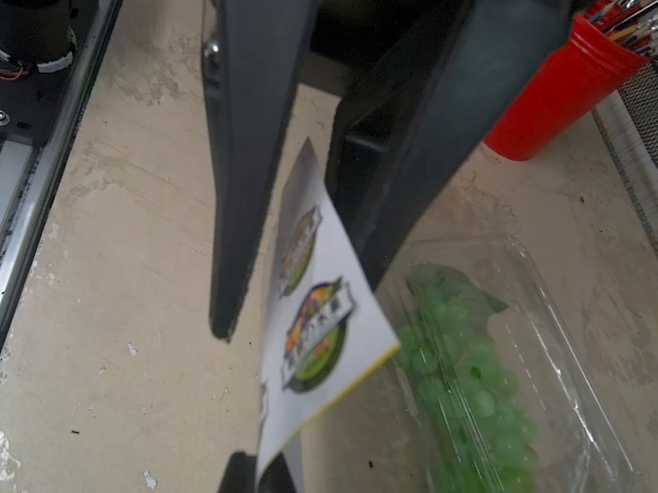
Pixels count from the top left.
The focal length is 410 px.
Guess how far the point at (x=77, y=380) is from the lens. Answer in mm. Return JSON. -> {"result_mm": 258}
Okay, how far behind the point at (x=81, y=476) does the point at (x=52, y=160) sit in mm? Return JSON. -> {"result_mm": 79}
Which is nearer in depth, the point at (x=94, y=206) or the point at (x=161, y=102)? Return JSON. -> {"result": "point at (x=94, y=206)"}
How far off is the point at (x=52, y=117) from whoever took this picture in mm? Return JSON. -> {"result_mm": 325}
